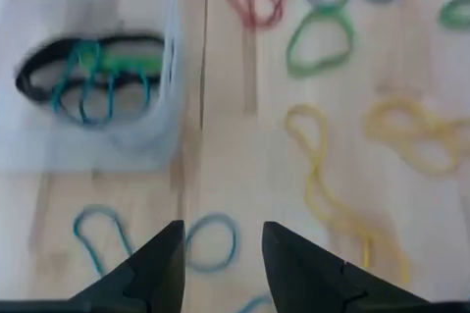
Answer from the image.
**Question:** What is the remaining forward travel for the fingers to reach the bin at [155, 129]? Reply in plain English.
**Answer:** The forward offset of the bin at [155, 129] from the gripper's fingertips along the gripper's pointing direction is 16.0 cm.

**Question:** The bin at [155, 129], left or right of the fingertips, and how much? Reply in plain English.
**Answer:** The TCP must translate sideways to align with the bin at [155, 129], by 4.4 cm left.

